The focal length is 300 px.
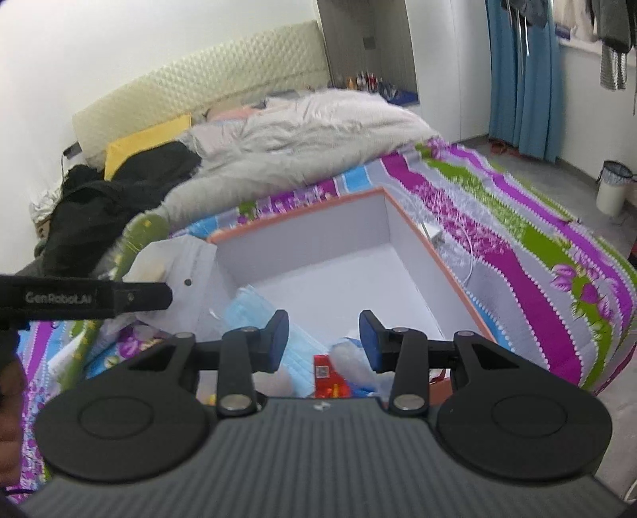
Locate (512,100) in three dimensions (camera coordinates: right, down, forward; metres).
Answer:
(1.380, -1.066, 1.645)

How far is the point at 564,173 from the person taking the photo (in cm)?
154.0

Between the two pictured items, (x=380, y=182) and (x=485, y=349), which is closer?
(x=485, y=349)

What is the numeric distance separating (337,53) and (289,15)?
43.8cm

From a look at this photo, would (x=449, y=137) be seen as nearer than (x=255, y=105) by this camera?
No

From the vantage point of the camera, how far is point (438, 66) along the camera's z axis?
155.2 centimetres

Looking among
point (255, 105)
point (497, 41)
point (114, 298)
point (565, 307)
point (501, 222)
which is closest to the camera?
point (114, 298)

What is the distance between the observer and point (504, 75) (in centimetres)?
159.0

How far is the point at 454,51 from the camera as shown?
1.508m

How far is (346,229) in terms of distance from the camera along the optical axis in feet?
1.657

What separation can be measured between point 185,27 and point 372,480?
7.139 feet

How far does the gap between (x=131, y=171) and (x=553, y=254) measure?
1.214 m

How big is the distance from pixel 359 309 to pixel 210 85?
70.50 inches

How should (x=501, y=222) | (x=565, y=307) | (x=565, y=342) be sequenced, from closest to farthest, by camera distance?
(x=565, y=342)
(x=565, y=307)
(x=501, y=222)

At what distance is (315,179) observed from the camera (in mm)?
736

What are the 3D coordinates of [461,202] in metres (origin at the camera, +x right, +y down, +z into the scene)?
(0.292, -0.093, 0.577)

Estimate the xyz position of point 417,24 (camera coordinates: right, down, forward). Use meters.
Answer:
(0.562, -1.341, 1.347)

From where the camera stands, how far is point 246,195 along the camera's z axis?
2.300 ft

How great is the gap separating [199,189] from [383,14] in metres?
1.741

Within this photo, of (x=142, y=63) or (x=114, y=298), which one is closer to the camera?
(x=114, y=298)

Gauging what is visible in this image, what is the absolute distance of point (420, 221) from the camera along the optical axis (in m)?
0.560

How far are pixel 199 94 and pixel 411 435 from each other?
6.634ft

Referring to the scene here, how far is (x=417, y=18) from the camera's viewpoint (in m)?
1.322
